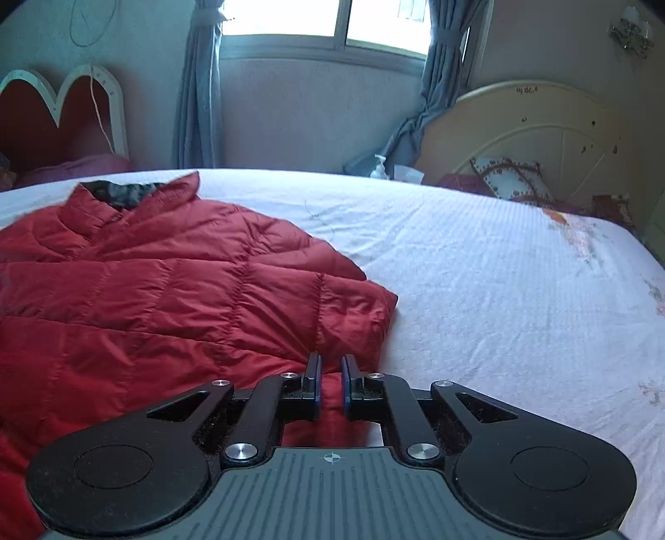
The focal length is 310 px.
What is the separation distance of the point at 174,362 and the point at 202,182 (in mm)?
244

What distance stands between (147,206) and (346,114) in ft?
3.493

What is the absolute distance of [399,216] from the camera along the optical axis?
13.81 inches

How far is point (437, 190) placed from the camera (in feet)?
1.414

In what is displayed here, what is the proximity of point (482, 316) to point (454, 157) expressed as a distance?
3.710ft

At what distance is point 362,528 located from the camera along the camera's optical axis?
0.038 m

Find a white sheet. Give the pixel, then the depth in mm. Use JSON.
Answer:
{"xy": [498, 291], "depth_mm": 273}

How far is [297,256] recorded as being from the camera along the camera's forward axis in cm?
24.6

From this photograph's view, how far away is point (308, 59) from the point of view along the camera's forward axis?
0.956m

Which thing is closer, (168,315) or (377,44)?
(168,315)

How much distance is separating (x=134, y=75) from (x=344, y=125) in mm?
940

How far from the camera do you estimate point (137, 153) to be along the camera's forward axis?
109.2cm

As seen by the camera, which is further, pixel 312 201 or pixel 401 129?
pixel 401 129

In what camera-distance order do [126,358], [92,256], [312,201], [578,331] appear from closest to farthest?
[126,358] < [92,256] < [578,331] < [312,201]

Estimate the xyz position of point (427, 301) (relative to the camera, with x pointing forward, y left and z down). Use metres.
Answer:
(0.253, -0.078, 0.012)

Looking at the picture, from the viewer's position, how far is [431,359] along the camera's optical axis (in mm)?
210

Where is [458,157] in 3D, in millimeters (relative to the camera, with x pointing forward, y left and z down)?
(1149, -523, -546)

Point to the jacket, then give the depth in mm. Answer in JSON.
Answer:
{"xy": [145, 291], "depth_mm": 190}

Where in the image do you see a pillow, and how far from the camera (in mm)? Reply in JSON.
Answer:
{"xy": [511, 179], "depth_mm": 1079}

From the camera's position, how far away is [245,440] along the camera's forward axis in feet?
0.200
